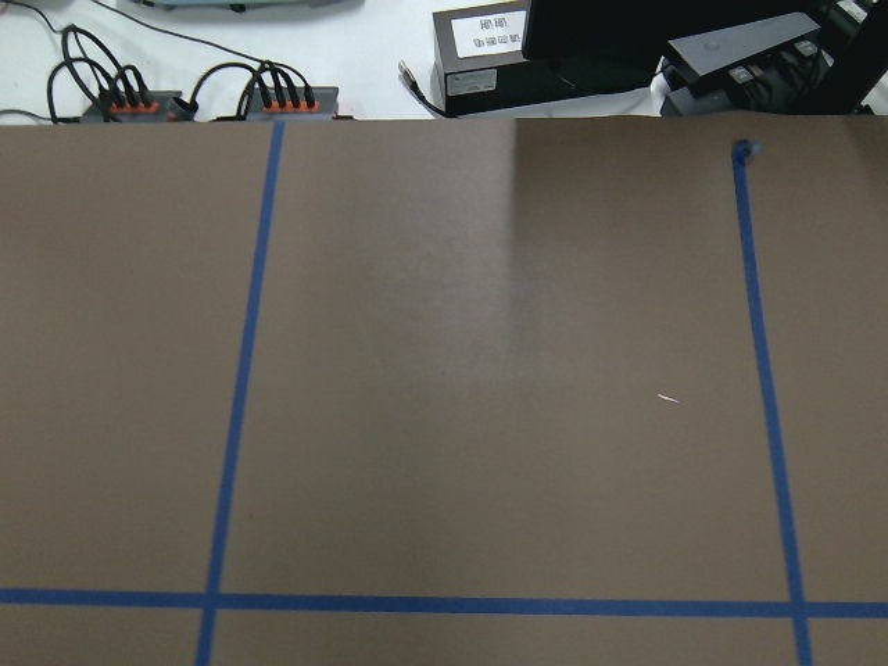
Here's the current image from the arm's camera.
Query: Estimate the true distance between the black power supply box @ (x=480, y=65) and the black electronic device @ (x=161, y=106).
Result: As the crow flies, the black power supply box @ (x=480, y=65) to the black electronic device @ (x=161, y=106) is 13.3 inches.
